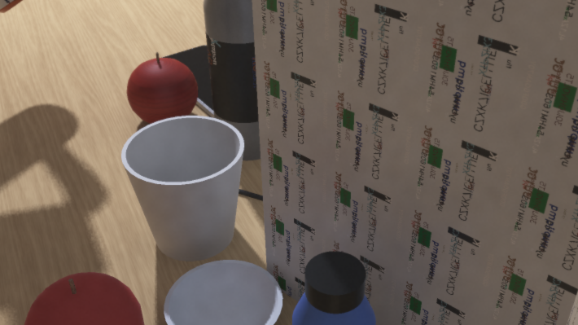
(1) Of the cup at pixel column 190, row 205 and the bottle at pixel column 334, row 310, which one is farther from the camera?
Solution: It's the cup.
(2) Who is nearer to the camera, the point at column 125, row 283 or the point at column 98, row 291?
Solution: It looks like the point at column 98, row 291 is nearer.
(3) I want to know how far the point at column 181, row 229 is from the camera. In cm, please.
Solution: That's 46.4 cm.
